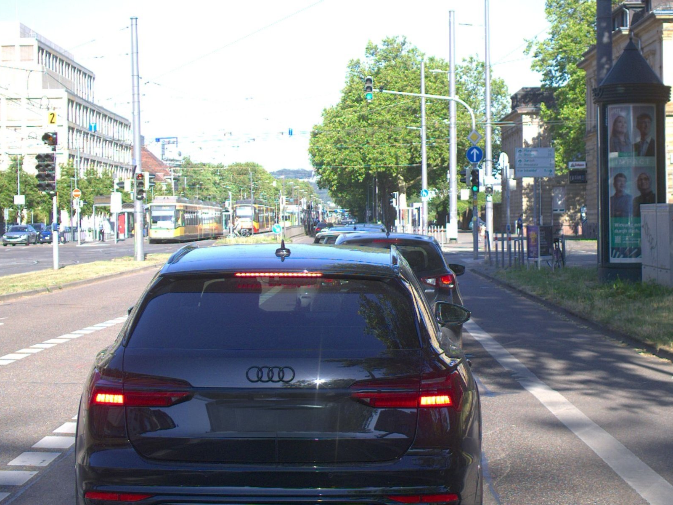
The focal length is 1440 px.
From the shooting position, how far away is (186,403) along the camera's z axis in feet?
19.4

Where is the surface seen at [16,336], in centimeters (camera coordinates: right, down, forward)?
(-425, 110, 1922)

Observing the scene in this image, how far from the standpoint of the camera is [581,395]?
525 inches

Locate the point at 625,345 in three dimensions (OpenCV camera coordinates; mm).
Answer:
(3824, 1220, 19032)

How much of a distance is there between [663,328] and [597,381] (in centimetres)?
526

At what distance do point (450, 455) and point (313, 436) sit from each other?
573 millimetres

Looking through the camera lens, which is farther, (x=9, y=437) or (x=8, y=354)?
(x=8, y=354)

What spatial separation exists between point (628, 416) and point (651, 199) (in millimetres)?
19548

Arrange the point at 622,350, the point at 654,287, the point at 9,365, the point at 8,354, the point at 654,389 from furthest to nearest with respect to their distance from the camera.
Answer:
the point at 654,287
the point at 622,350
the point at 8,354
the point at 9,365
the point at 654,389

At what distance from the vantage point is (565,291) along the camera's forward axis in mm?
28900

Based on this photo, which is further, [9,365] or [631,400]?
[9,365]

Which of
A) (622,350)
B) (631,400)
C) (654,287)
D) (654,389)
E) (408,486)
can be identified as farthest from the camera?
(654,287)

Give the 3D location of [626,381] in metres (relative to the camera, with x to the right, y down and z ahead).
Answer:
(2.93, 1.30, 14.55)

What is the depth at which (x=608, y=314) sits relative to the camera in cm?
2255

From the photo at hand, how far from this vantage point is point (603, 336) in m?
20.7

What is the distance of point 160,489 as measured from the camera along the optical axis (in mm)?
5887

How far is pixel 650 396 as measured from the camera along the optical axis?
13.2m

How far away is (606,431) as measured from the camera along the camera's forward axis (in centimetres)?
1102

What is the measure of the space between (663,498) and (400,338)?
2.89 metres

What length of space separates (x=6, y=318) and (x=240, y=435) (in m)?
17.3

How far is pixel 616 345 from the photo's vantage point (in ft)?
62.4

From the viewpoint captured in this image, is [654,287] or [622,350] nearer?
[622,350]

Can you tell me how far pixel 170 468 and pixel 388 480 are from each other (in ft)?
2.96
